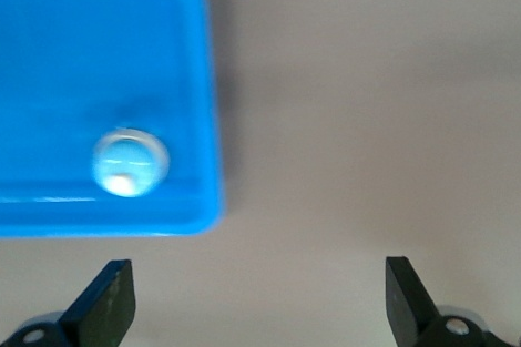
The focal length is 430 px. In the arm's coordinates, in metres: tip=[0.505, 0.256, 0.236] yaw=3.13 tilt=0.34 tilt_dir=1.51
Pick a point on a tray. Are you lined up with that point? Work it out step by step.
Tray: at (208, 64)
Spot straight below the gripper: (276, 60)
Error right in the picture ≈ -0.060 m
Error up in the picture ≈ -0.003 m
Picture right, in the arm's axes = (cos(yaw), sin(yaw)) = (cos(3.13), sin(3.13)) = (-1.000, 0.012)
Picture up, in the arm's axes = (-sin(yaw), cos(yaw)) = (-0.012, -1.000)
Move = error right * picture right + error up * picture up = -0.060 * (-1.000, 0.012) + (-0.003) * (-0.012, -1.000) = (0.060, 0.002) m
Target = tip + move = (0.505, 0.256) + (0.060, 0.002) = (0.565, 0.258) m
Length of the move = sqrt(0.060^2 + 0.002^2) = 0.060 m
Lined up (within 0.02 m)? 0.060 >= 0.02, so no
